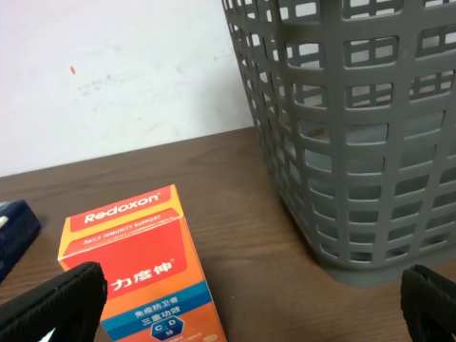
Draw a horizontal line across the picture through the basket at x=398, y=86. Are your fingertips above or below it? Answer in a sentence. In the picture, the fingertips are below the basket at x=398, y=86.
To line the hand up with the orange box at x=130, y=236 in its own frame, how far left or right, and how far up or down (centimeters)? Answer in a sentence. It's 6.6cm to the left and 3.3cm down.
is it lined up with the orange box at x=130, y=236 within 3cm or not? no
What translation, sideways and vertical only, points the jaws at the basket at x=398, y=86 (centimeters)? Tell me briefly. 7.5cm to the right and 4.2cm up.
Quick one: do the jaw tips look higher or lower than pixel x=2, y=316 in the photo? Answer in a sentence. The jaw tips are higher in the photo.
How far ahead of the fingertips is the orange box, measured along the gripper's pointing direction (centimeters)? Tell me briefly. 6.4cm.
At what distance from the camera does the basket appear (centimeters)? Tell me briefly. Looks like 15.8cm.
